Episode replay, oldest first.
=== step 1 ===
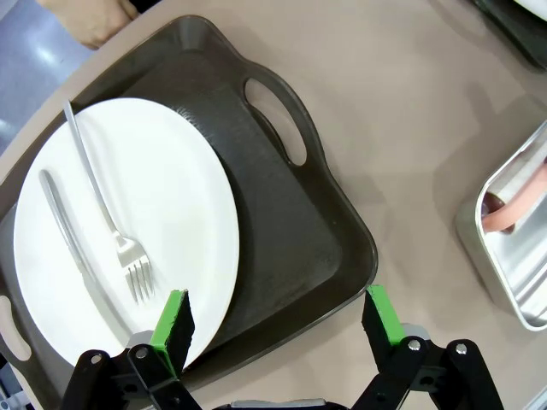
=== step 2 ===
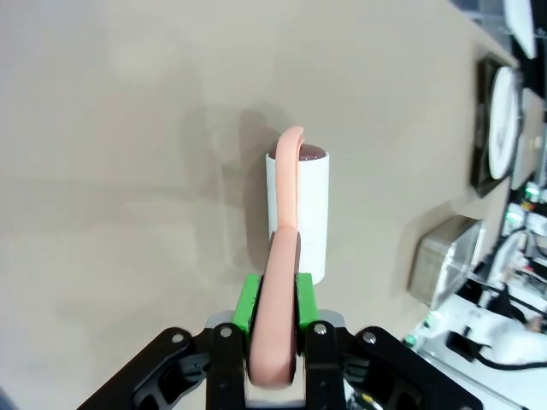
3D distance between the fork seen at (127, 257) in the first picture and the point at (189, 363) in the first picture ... 103 mm
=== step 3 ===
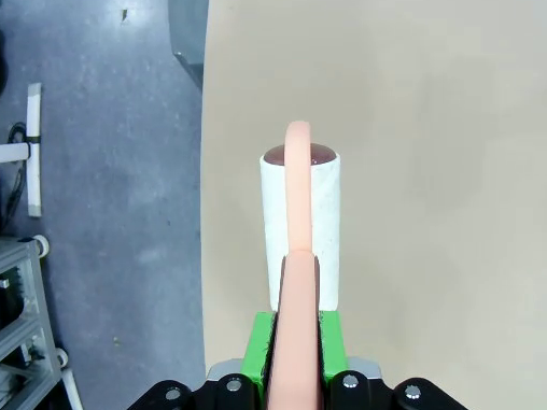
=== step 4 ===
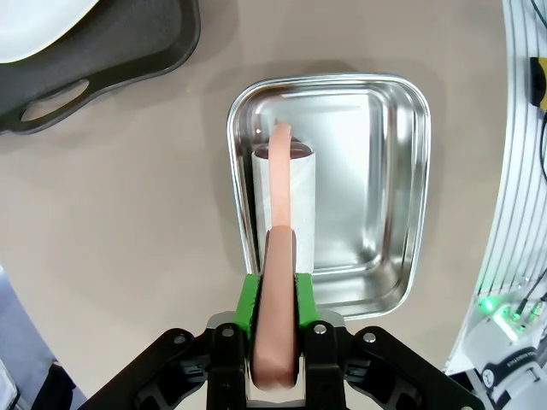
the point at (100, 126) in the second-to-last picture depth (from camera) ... 1285 mm
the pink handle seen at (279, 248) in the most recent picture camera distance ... 156 mm
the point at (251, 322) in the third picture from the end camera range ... 118 mm
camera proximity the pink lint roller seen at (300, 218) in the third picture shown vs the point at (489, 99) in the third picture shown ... the pink lint roller seen at (300, 218) in the third picture shown
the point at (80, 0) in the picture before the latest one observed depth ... 1213 mm
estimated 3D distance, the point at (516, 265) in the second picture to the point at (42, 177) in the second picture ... 3137 mm
